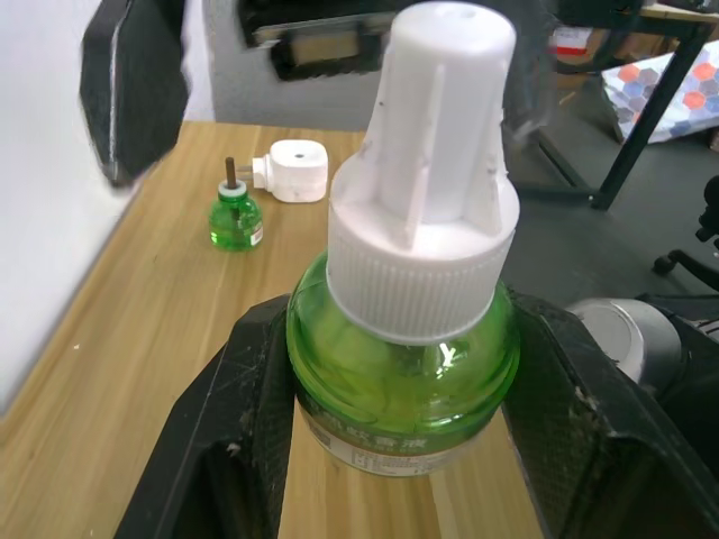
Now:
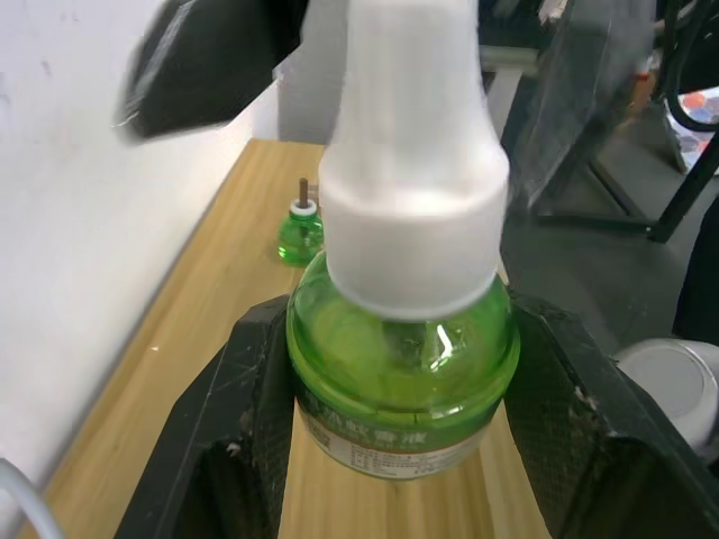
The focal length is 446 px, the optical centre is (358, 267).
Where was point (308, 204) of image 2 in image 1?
[237, 185]
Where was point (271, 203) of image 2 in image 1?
[203, 188]
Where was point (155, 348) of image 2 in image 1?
[76, 346]
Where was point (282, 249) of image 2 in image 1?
[214, 234]
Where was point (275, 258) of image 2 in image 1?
[208, 244]
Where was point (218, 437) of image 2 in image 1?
on the gripper
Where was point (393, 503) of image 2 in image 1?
[334, 483]
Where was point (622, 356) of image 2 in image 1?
hidden
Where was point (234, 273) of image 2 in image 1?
[163, 262]
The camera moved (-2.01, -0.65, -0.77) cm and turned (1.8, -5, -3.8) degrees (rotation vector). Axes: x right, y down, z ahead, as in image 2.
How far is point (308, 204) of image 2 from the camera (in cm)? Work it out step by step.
Match in image 1: (237, 185)
Lens distortion: small
Without the rotation = (237, 185) rotated by (-1.8, 5, 3.8) degrees = (283, 194)
Disparity in x = 283 − 308 = -25 px
Pixels from centre = 283 − 358 = -75 px
Depth = (focal length × move right − pixels from centre × move ahead) / disparity = (446 × (-2.01) − (-75) × (-0.77)) / (-25) = (-896.46 − 57.75) / (-25) = -954.21 / (-25) = 38.2 cm
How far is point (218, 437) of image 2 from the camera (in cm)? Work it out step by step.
Match in image 1: it moves with the camera, so can't triangulate
Depth by eye ≈ 5.7 cm
